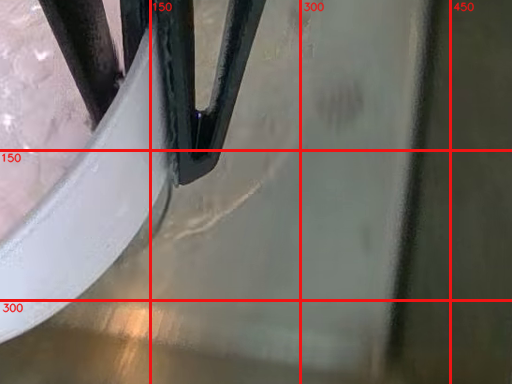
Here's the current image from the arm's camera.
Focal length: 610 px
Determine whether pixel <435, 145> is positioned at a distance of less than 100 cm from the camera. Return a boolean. true
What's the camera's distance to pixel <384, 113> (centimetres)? roughly 46.3 cm
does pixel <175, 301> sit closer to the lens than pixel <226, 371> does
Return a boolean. false
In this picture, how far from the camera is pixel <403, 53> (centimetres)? roughly 46.0 cm
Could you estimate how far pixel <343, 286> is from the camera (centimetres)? roughly 46.7 cm
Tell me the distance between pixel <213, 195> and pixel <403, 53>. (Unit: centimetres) roughly 18.1 cm
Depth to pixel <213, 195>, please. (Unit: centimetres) roughly 47.3 cm
